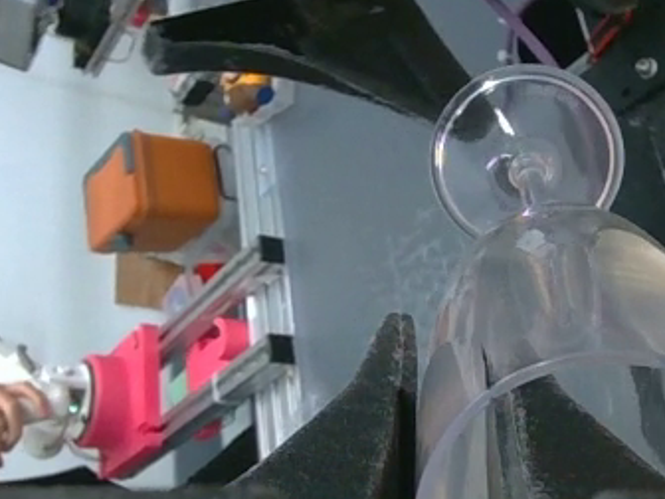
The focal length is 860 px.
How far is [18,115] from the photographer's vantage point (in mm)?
2919

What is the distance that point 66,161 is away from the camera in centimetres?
294.5

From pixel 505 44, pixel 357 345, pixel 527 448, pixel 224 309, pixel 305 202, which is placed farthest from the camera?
pixel 224 309

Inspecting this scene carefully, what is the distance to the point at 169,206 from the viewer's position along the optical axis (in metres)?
1.457

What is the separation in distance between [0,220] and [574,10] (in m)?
2.430

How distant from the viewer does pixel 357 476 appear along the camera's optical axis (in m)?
0.081

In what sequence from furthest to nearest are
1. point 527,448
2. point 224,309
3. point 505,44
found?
1. point 224,309
2. point 505,44
3. point 527,448

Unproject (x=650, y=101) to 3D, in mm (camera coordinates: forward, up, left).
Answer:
(521, 94, -201)

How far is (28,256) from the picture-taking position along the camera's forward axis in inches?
107.69

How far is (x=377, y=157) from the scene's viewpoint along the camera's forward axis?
2.539 ft

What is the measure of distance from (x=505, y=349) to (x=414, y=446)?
25 mm

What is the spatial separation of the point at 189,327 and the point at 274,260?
7.40 inches

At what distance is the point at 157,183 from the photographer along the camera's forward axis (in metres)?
1.462

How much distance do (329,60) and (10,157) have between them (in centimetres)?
273.2

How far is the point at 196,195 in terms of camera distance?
4.899 ft

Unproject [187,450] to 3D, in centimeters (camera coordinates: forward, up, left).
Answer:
(109.9, -24.7, 17.3)

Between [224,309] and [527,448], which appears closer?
[527,448]

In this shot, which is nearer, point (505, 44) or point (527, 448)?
point (527, 448)

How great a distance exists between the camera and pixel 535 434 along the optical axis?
0.089m

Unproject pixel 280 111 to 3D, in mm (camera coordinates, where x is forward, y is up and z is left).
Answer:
(937, 147, 52)

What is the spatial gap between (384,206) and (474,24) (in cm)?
17.3

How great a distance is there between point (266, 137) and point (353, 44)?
2.152 feet
